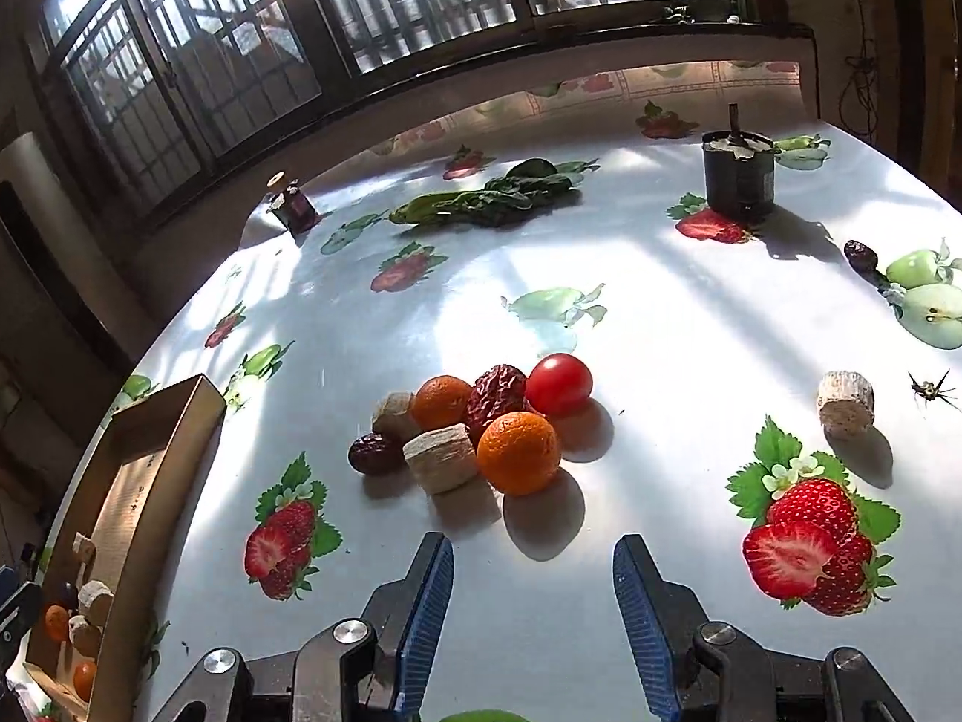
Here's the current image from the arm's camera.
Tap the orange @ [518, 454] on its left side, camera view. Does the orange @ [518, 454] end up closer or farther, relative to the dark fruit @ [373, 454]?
farther
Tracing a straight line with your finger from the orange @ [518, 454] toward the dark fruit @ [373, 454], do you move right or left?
left
